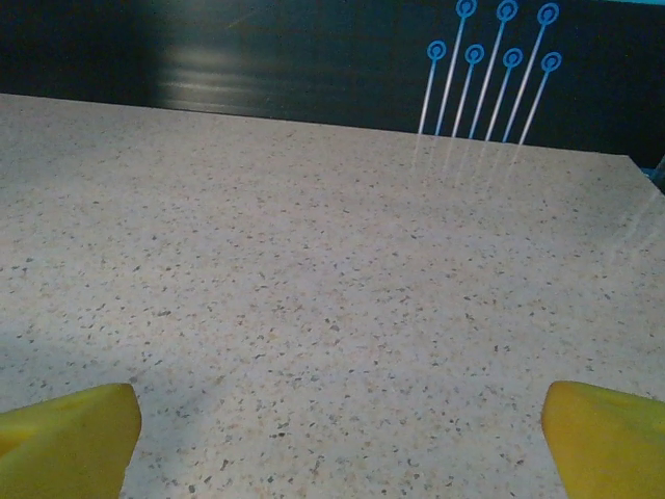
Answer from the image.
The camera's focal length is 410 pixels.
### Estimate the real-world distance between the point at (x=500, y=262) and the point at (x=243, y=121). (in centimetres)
About 30.7 centimetres apart.

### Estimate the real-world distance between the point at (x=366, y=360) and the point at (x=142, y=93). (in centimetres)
About 39.8 centimetres apart.

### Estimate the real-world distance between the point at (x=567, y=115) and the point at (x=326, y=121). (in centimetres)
About 25.3 centimetres apart.

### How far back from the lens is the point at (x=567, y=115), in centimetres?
Somewhere near 41.9 centimetres.

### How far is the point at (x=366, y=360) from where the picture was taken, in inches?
That's 8.9 inches.

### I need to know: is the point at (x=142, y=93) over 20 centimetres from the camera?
yes

